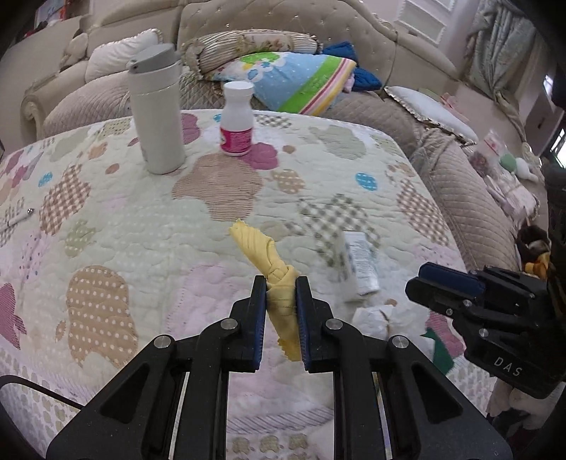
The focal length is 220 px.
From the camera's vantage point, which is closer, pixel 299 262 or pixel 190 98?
pixel 299 262

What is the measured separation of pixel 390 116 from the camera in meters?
0.888

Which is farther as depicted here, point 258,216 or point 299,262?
point 258,216

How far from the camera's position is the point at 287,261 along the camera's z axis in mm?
226

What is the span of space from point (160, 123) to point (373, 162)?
35.5cm

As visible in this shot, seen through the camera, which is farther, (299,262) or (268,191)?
(268,191)

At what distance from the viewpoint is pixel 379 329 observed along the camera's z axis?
172mm

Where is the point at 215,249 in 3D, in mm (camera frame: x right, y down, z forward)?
(-68, 19, 220)

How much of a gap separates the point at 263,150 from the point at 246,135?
46mm

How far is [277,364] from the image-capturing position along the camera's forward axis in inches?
6.60

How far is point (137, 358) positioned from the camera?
0.177ft

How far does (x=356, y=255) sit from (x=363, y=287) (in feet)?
0.110

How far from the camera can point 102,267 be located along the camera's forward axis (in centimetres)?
17.9

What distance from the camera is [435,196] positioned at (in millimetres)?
862

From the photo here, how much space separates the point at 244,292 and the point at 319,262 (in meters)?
0.087

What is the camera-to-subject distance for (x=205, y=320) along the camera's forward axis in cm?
17.8

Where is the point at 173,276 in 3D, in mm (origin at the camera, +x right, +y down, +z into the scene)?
(-106, 44, 195)

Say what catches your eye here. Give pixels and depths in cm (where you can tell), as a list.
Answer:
- tall white flask (156, 109): 18.8 cm
- pen (17, 217)
- twisted yellow wrapper (273, 274): 11.7 cm
- box (358, 262): 20.7 cm
- quilted table (141, 219): 22.1 cm
- pink label (237, 141): 28.6 cm
